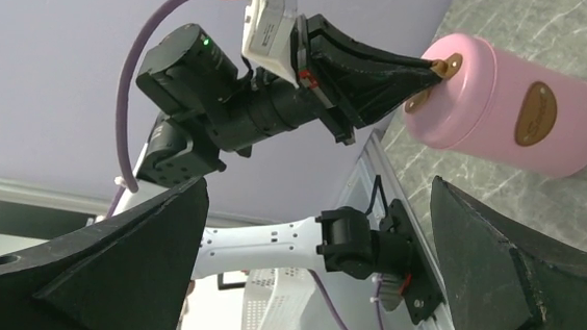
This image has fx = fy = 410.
**Question:** How far ahead of the fingertips is the pink cylindrical container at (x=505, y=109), measured along the gripper's pointing direction?
**Answer:** 16 centimeters

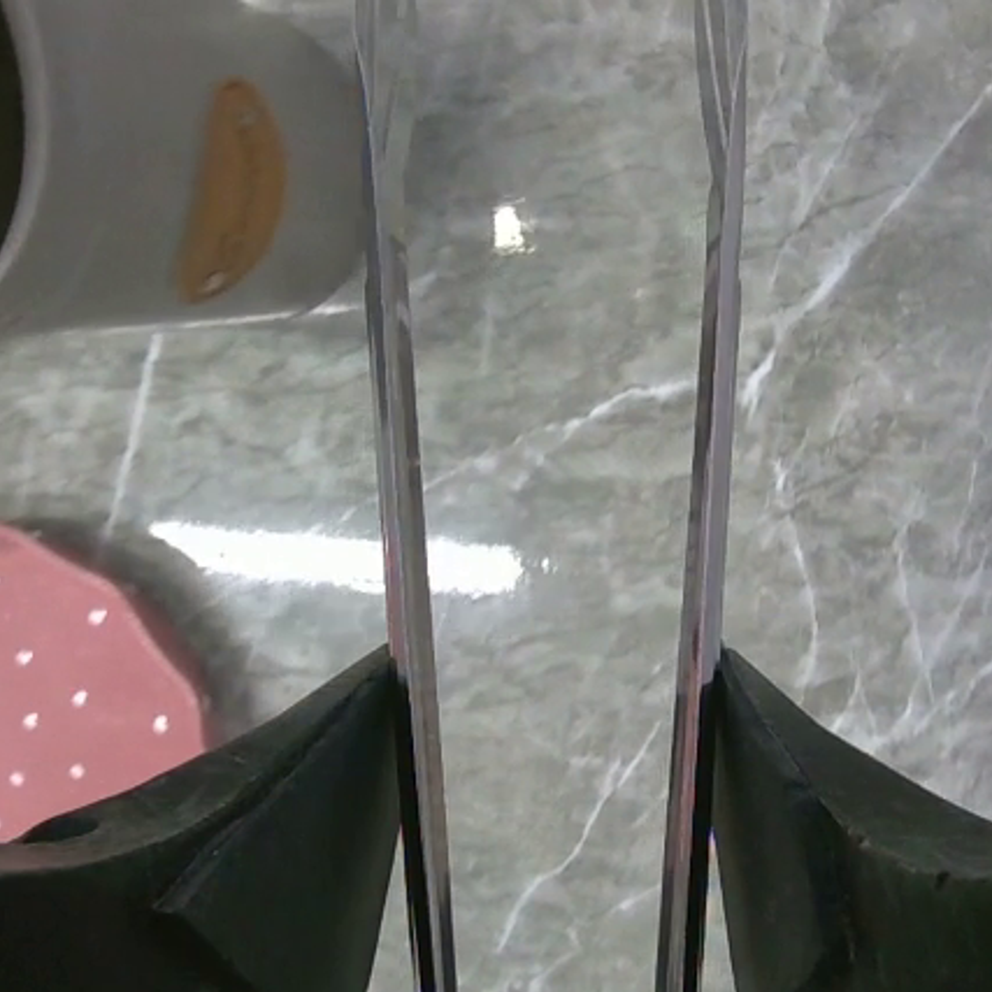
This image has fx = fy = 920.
**Question:** How far ahead of the fingertips is the pink plate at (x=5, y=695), measured along the gripper's pointing direction?
**Answer:** 12 centimeters

